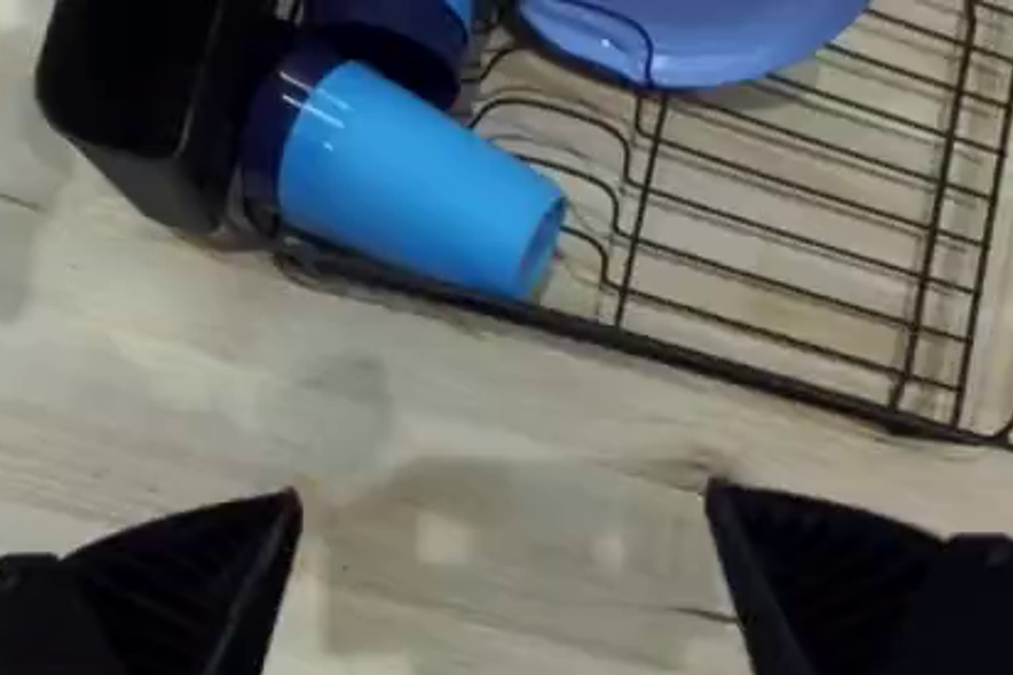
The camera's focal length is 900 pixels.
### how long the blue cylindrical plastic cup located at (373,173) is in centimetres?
The span of the blue cylindrical plastic cup located at (373,173) along its longest direction is 13.2 cm.

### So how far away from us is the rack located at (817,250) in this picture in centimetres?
The distance from the camera to the rack located at (817,250) is 48.2 cm.

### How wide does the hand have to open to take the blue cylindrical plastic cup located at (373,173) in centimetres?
The blue cylindrical plastic cup located at (373,173) is approximately 6.4 cm in width.

